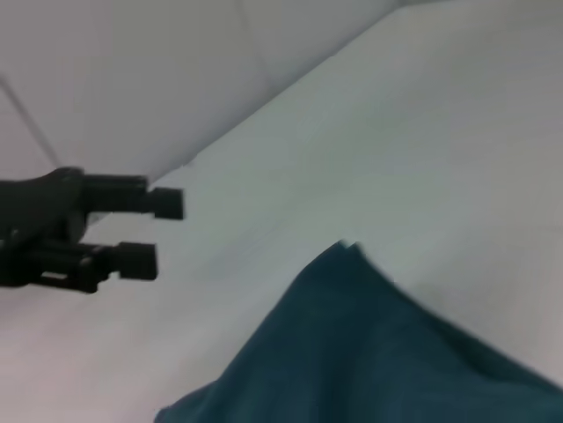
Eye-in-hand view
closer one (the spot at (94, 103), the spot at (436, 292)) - the spot at (436, 292)
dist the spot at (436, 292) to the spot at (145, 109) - 55.9 cm
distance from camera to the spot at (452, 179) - 52.7 cm
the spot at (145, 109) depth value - 80.6 cm
